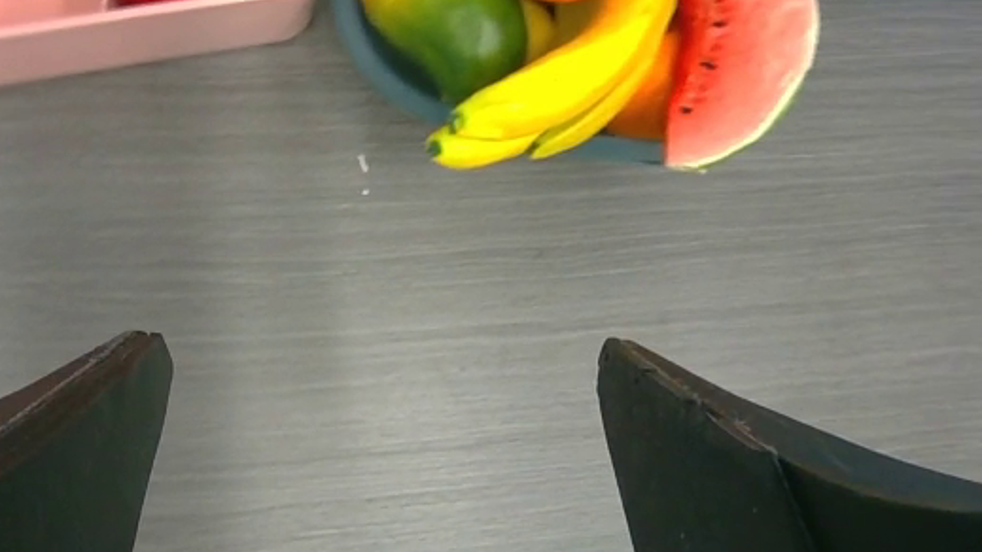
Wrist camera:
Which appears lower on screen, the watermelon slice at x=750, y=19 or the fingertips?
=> The fingertips are lower in the image.
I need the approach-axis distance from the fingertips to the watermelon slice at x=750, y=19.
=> 24.3 cm along the approach axis.
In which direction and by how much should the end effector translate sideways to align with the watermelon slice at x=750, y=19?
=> Estimate: 18.1 cm to the right.
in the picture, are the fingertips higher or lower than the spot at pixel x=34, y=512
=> The fingertips are higher in the picture.
